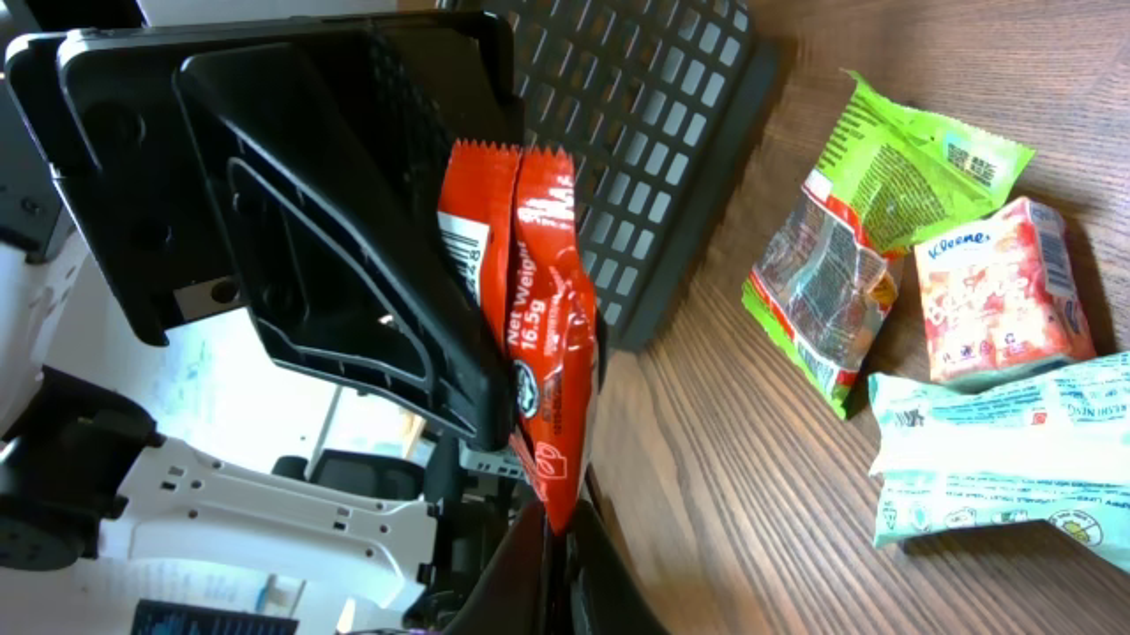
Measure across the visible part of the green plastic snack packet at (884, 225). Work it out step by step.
Real size ≈ 15.3 cm
Edge pixels: (808, 379), (940, 115)
Apparent size = √((940 - 808)² + (379 - 115)²) = 295 px
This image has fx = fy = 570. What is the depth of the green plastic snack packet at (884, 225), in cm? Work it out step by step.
Distance = focal length · real size / apparent size = 570 · 15.3 / 295 = 29.6 cm
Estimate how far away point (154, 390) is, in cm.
244.9
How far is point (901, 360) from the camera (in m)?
0.300
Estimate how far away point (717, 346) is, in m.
0.455
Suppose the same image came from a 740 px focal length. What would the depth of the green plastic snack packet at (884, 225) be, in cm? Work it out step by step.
Distance = focal length · real size / apparent size = 740 · 15.3 / 295 = 38.4 cm
